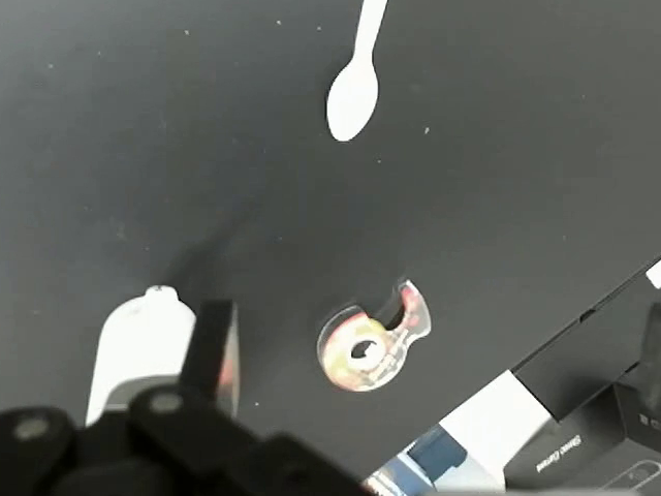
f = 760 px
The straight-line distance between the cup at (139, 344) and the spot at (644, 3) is 404 mm.
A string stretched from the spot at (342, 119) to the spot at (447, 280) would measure 155 mm.
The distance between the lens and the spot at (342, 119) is 499 mm.
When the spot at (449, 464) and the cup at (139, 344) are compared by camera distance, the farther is the spot at (449, 464).
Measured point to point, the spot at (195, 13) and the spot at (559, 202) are 298 mm apart.
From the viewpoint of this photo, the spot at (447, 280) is 574 mm away.
